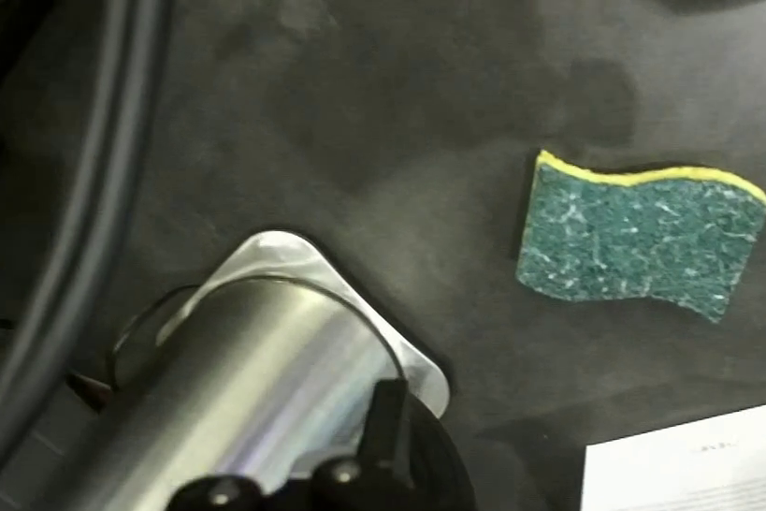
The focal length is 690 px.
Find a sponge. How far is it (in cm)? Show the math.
Pixel: (638, 239)
Endpoints: (525, 218), (752, 250)
Apparent span = sqrt((752 - 525)**2 + (250 - 218)**2) = 229 px
Actual span ~ 11.1 cm
Depth = focal length * actual span / apparent span = 690 * 11.1 / 229 = 33.4 cm
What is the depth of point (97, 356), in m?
0.496
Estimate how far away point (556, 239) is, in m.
0.346
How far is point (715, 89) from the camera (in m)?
0.319
